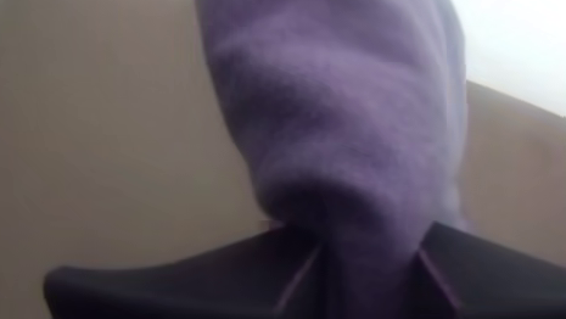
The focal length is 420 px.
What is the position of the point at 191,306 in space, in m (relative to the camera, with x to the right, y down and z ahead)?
(-0.011, 0.017, 0.045)

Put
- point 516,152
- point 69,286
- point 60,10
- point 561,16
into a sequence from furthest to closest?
1. point 60,10
2. point 561,16
3. point 516,152
4. point 69,286

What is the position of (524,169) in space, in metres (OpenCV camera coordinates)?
(0.219, 0.014, 0.339)

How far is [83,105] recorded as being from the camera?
0.466 meters

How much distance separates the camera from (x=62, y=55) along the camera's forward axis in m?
0.501

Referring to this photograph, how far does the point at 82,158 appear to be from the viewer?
44.2 cm

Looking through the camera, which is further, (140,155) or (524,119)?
(140,155)

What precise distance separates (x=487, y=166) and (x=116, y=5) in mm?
492

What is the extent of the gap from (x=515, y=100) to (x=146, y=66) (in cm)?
40.3

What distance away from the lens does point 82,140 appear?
45.0 centimetres

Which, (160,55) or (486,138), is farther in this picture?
(160,55)

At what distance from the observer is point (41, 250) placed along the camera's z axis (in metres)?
0.419

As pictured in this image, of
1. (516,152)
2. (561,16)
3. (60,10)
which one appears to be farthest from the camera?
(60,10)

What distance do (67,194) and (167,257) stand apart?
0.495ft

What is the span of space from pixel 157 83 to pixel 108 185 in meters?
0.124

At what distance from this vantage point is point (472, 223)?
13.06 inches

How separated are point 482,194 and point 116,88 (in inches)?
16.10

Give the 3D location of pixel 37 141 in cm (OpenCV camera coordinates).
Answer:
(-31.6, -1.2, 46.6)

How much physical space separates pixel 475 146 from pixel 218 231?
0.823ft

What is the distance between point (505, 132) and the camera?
354 mm

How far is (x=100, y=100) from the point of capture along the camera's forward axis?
46.2 cm

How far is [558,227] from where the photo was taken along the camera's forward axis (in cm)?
31.6

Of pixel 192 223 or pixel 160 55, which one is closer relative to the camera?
pixel 192 223
